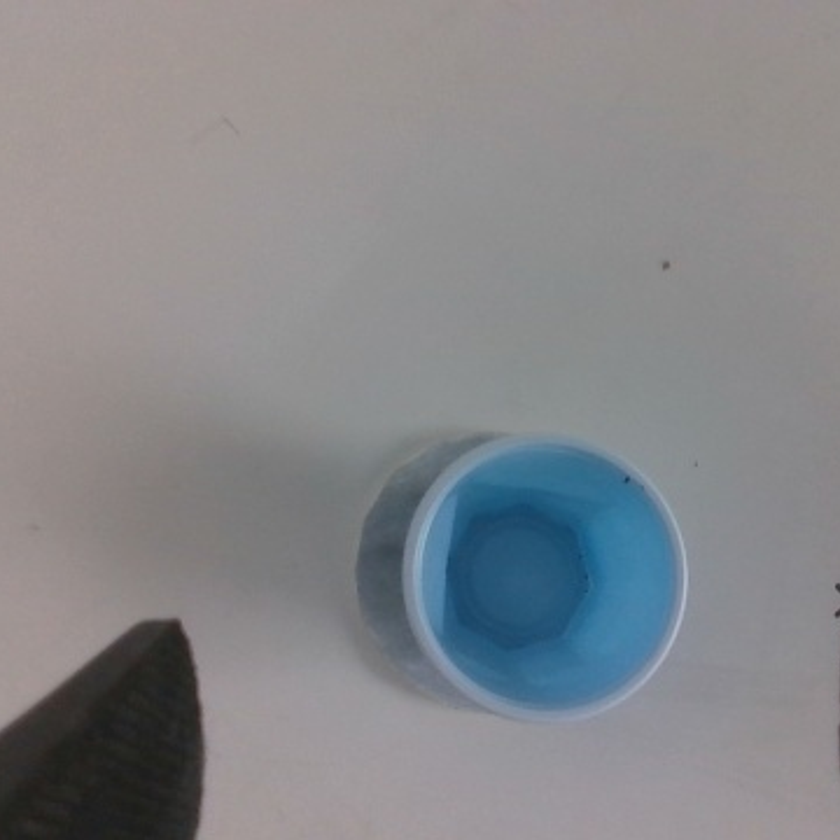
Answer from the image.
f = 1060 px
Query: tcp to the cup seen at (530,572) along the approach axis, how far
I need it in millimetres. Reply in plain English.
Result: For the fingertips to be even with the cup seen at (530,572), the arm must advance 200 mm.
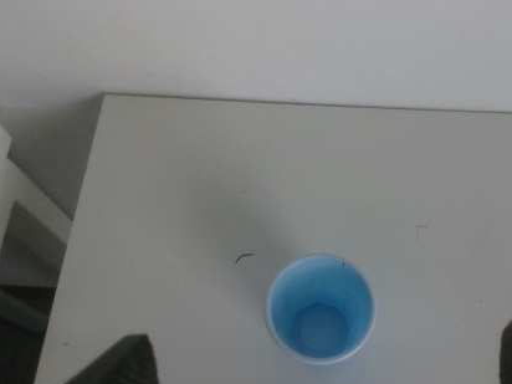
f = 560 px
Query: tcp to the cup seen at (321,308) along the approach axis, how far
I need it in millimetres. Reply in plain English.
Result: For the fingertips to be even with the cup seen at (321,308), the arm must advance 292 mm.
